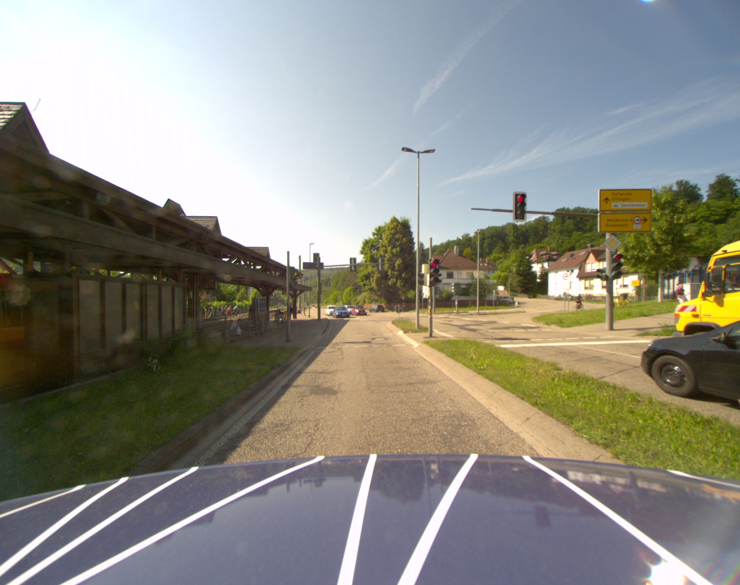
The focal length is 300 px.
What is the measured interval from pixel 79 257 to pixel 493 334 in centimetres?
1478

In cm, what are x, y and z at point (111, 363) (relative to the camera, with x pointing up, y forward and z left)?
(-161, 671, 577)

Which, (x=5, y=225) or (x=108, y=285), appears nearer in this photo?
(x=5, y=225)

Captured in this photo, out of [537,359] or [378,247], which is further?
[378,247]

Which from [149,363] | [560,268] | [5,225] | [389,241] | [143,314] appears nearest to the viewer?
[5,225]

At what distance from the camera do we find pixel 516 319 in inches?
959

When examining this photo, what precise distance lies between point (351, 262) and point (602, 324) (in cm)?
2059

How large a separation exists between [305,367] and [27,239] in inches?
220

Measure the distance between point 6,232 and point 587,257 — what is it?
69270 millimetres

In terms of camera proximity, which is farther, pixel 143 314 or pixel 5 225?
pixel 143 314

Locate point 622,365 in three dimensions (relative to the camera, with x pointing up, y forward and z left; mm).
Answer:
(-1770, 7048, -6146)

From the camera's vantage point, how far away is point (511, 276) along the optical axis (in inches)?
3060

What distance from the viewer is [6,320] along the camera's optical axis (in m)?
12.6

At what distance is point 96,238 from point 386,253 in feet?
163

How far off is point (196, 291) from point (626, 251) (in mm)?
29021

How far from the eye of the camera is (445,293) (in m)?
49.5

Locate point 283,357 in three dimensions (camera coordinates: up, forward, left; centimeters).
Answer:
(-194, 884, 254)

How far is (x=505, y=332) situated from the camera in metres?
15.4

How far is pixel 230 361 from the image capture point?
8.52 m

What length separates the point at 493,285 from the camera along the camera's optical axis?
49.1 m

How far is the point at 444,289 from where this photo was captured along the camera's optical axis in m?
50.0

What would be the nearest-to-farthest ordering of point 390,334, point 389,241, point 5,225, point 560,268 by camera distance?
point 5,225, point 390,334, point 389,241, point 560,268

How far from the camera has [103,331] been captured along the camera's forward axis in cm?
661
